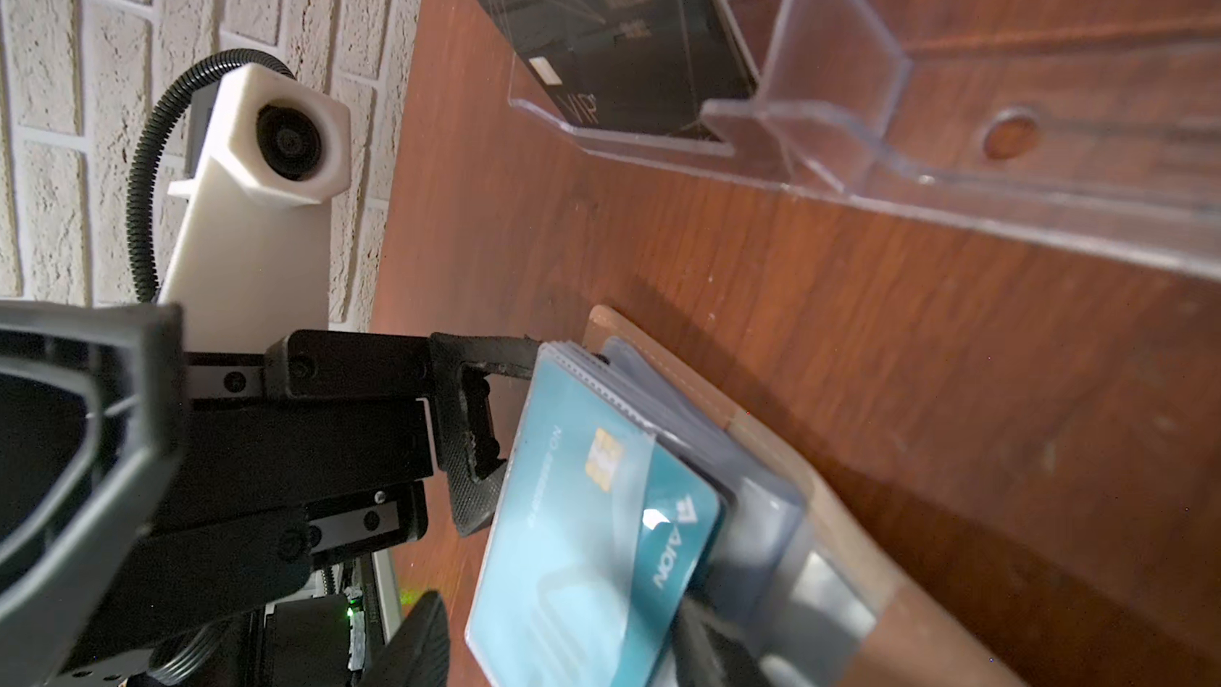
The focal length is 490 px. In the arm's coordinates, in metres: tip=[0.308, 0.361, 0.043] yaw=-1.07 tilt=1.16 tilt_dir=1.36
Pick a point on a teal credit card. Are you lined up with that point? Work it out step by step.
Teal credit card: pixel (570, 554)
Where the gripper would land if lowered vertically: (609, 604)
Gap right in the image ≈ -0.011 m
Gap up in the image ≈ 0.007 m
Image right, in the arm's axes = (cos(yaw), sin(yaw)) = (cos(-1.07), sin(-1.07)) = (0.480, -0.877)
Image up, in the arm's axes = (-sin(yaw), cos(yaw)) = (0.877, 0.480)
Move = gap right × image right + gap up × image up = -0.011 × (0.480, -0.877) + 0.007 × (0.877, 0.480) = (0.001, 0.013) m
Goal = tip + move = (0.308, 0.361) + (0.001, 0.013) = (0.309, 0.374) m
Distance to move = √(0.001² + 0.013²) = 0.013 m
Lined up (within 0.02 m)? 0.013 < 0.02, so yes
